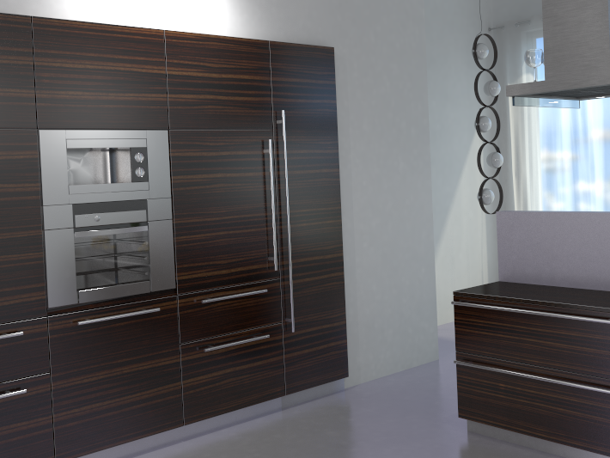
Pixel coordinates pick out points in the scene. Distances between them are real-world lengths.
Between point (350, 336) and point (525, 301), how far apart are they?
5.86 ft

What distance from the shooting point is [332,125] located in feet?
17.9

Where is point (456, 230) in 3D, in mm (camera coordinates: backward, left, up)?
(-7891, -1575, -17)

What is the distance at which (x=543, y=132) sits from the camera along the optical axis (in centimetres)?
779

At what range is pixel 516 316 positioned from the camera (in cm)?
425

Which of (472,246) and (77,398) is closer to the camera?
(77,398)

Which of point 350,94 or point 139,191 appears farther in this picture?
point 350,94

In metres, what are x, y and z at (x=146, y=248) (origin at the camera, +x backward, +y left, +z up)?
(-4.51, 0.93, -0.11)

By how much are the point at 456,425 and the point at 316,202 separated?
1751 millimetres

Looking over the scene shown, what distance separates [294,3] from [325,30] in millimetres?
325

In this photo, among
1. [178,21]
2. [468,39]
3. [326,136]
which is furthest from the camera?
[468,39]

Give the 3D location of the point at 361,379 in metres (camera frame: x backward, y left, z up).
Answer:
(-5.79, -0.43, -1.13)

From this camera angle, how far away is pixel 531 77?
25.8ft

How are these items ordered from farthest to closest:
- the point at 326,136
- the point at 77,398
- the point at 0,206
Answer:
the point at 326,136 > the point at 77,398 > the point at 0,206

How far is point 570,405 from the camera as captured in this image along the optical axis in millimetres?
4052

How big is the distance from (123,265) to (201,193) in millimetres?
674

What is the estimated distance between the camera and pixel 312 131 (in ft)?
17.5

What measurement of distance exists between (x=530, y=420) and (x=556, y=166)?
13.6ft

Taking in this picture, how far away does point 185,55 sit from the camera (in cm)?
463

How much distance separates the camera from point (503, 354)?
4344mm

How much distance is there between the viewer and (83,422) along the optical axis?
429cm

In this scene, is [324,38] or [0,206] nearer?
[0,206]

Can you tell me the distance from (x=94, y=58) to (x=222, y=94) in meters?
0.87
